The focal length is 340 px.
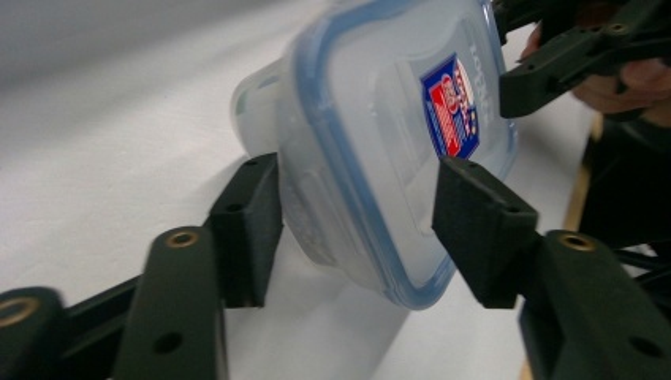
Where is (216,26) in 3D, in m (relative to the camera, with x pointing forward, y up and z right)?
(0.172, 0.083, -0.060)

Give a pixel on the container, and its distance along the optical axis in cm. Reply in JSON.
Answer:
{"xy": [380, 133], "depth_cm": 9.7}

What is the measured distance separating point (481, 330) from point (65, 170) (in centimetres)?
18.6

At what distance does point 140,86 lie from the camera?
14.1 centimetres

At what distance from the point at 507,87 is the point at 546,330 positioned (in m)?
0.110

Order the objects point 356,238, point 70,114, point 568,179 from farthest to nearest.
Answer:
1. point 568,179
2. point 70,114
3. point 356,238

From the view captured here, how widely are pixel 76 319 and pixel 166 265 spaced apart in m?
0.017

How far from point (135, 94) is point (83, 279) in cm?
7.4

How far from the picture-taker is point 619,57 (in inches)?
5.59

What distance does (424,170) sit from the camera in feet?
0.365

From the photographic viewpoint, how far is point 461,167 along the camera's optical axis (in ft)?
0.298

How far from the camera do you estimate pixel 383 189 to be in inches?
3.80

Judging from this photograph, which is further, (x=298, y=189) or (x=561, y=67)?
(x=561, y=67)

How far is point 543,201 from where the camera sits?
236 mm

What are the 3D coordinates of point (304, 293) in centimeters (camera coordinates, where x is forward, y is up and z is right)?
(13.5, -4.0, -1.2)

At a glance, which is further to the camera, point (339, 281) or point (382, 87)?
point (339, 281)

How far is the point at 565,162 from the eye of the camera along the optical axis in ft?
0.905

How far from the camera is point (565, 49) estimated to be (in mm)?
140
